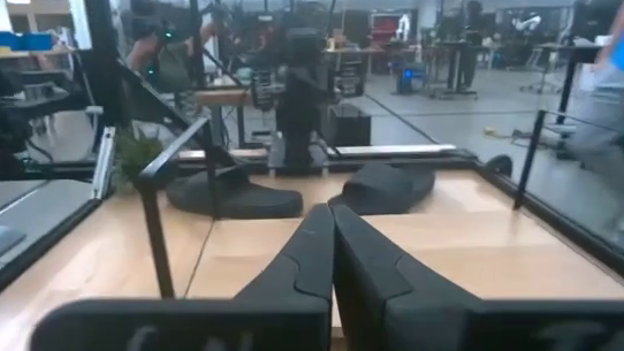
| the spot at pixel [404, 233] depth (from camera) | 45.1 cm |
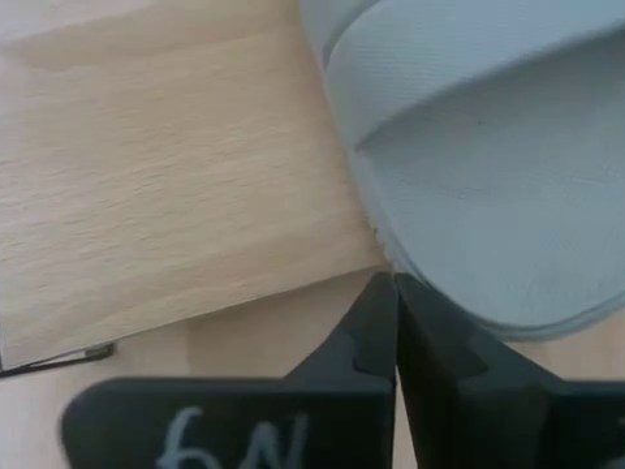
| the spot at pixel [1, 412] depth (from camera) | 17.3 cm |
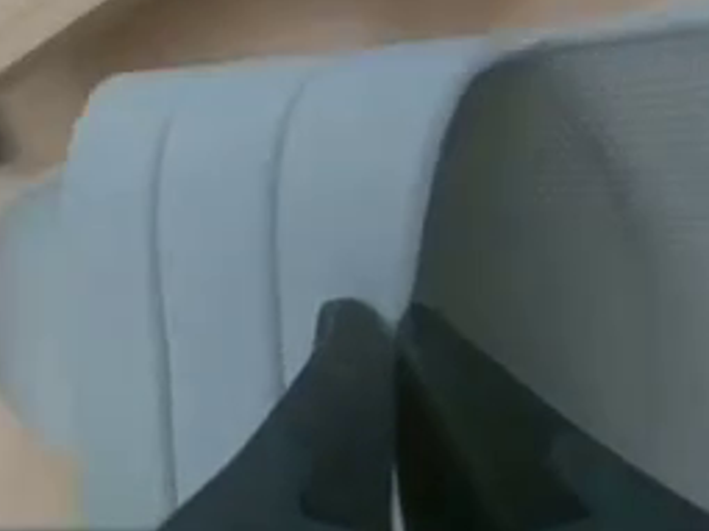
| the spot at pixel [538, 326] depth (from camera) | 14.3 cm |
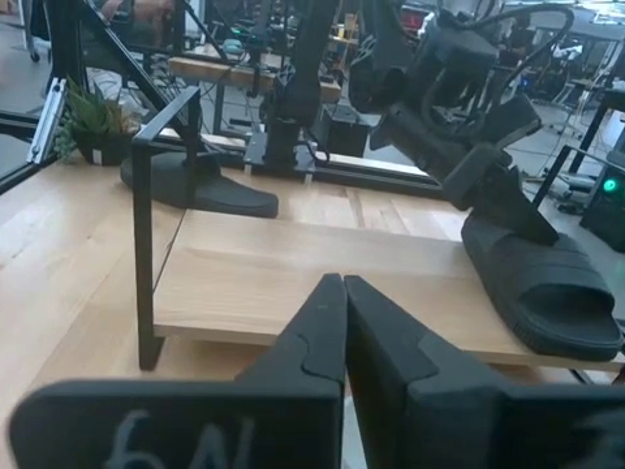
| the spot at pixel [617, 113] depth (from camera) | 357.6 cm |
